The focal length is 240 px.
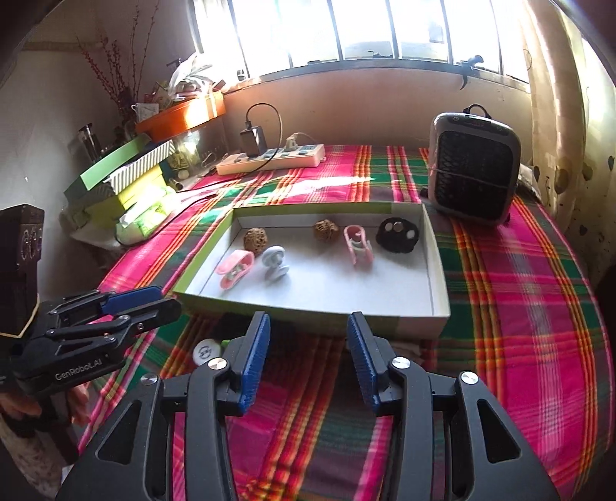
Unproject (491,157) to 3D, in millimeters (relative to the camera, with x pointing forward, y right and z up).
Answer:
(181, 201, 111)

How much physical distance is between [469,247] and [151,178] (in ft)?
2.09

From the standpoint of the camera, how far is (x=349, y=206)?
0.26 meters

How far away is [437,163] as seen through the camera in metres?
0.23

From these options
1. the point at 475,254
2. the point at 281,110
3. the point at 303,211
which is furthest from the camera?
the point at 281,110

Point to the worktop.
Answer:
(519, 308)

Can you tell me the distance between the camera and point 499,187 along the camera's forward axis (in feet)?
0.63

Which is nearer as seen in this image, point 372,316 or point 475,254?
point 372,316

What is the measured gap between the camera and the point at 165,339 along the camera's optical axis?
0.686 feet

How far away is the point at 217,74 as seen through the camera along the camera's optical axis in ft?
1.58

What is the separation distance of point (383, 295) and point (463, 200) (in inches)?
6.35

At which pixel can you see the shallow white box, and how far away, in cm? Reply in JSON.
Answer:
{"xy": [439, 278], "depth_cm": 17.1}

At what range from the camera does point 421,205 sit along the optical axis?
23.7 centimetres

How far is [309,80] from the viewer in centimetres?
48.9

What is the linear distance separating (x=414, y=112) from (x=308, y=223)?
437 millimetres

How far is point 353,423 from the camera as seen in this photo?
0.13m

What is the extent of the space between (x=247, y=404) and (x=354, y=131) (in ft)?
2.06

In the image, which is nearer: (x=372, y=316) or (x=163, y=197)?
(x=372, y=316)

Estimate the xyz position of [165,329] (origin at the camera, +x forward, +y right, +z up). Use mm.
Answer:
(219, -155, -77)
